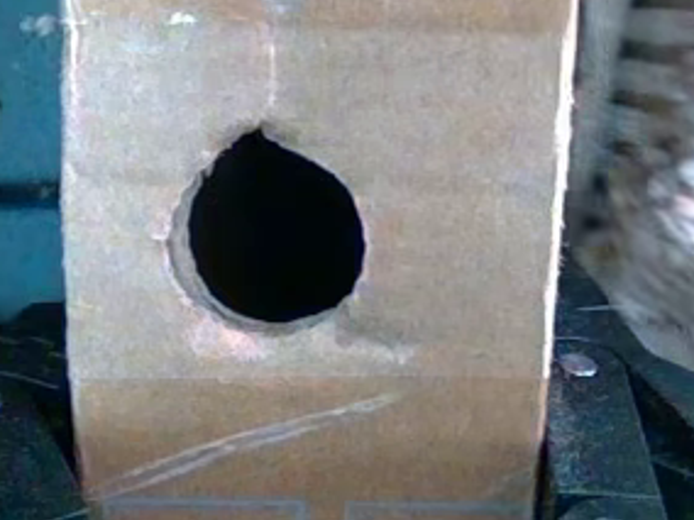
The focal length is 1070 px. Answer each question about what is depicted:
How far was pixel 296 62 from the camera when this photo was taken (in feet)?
0.324

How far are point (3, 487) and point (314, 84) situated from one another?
0.047 meters

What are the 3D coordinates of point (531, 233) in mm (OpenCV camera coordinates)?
(18, -3, 104)

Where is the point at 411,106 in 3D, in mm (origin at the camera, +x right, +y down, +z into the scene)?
(6, -15, 100)

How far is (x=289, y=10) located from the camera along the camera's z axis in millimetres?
97

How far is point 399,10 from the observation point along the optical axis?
0.321 ft

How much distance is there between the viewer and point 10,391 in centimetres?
11.5

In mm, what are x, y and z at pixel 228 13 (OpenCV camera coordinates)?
(-11, -23, 97)

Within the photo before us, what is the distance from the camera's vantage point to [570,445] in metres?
0.109

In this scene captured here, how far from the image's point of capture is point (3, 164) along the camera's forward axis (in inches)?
12.09

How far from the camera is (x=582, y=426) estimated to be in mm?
112

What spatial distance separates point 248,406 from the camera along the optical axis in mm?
109

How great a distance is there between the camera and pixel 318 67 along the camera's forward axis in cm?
9.9
